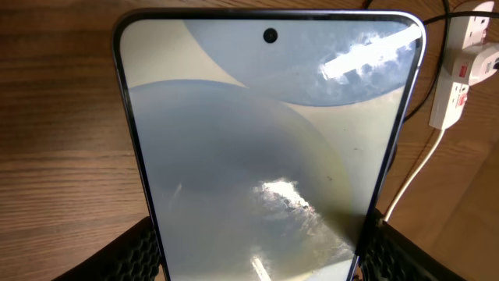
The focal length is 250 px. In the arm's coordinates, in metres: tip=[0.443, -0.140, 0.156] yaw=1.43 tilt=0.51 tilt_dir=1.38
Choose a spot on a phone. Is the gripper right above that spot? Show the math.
Phone: at (266, 92)
Going straight down, the gripper lands at: (247, 230)
Gap right in the image ≈ 0.002 m
Gap up in the image ≈ 0.055 m
Image right, in the arm's axes = (cos(yaw), sin(yaw)) = (cos(1.43), sin(1.43)) = (0.140, 0.990)
Image up, in the arm's axes = (-sin(yaw), cos(yaw)) = (-0.990, 0.140)
Move = gap right × image right + gap up × image up = 0.002 × (0.140, 0.990) + 0.055 × (-0.990, 0.140) = (-0.054, 0.010) m
Goal = tip + move = (0.443, -0.140) + (-0.054, 0.010) = (0.389, -0.130) m
Distance to move = √((-0.054)² + 0.010²) = 0.055 m
Lined up (within 0.02 m)? 0.055 ≥ 0.02, so no
